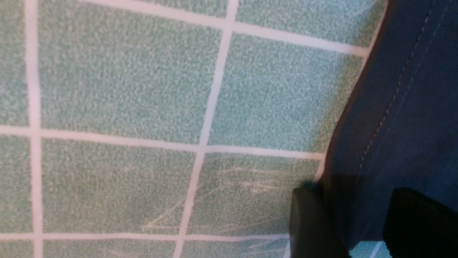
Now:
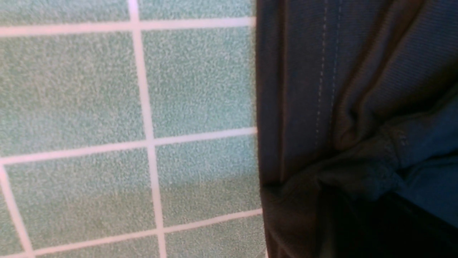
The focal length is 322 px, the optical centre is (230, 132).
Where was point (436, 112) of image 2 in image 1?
out of view
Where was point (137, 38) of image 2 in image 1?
moved
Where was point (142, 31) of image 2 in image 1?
moved
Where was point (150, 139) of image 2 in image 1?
moved
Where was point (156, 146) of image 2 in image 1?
moved
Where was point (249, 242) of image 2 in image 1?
out of view
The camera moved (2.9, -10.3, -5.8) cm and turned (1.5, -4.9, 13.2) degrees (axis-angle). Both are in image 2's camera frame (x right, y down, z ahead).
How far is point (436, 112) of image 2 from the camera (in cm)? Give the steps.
In image 1: out of view, so can't triangulate
Depth by eye ≈ 11.7 cm
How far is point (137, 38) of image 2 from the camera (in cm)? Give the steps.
In image 1: it moved, so can't triangulate
Depth by eye ≈ 9.9 cm
